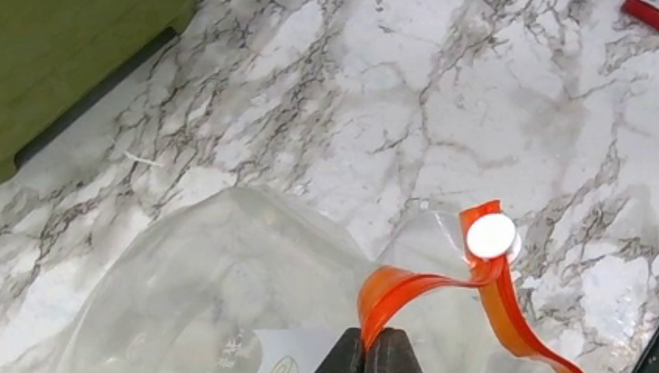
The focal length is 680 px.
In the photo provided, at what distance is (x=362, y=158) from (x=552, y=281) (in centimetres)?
13.6

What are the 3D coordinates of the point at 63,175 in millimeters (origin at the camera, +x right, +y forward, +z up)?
(-154, 414, 5)

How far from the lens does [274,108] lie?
0.435 metres

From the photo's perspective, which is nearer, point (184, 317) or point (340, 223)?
point (184, 317)

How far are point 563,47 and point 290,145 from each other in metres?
0.198

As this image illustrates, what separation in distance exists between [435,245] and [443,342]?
58mm

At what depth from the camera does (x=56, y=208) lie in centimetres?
40.4

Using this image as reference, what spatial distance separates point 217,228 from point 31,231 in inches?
4.04

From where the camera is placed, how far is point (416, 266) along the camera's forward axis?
0.382 m

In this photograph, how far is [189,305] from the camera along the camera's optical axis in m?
0.374

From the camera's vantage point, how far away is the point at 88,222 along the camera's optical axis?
1.309 feet

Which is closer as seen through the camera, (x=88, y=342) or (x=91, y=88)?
(x=88, y=342)

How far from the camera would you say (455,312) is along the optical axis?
0.369m

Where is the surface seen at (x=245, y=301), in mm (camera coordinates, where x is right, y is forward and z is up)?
(-46, 374, -64)

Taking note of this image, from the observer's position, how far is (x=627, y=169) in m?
0.410

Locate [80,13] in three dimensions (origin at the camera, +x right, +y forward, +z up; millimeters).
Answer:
(-128, 376, 88)

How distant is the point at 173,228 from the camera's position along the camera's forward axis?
396 mm

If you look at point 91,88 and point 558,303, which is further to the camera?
point 91,88

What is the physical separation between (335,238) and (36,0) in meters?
0.189

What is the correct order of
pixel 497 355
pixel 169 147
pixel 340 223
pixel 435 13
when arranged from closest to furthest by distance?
pixel 497 355, pixel 340 223, pixel 169 147, pixel 435 13

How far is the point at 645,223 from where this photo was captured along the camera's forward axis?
1.289 feet

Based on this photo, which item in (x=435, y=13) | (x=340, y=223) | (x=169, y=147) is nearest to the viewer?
(x=340, y=223)

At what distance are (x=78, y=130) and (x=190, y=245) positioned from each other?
10.4cm
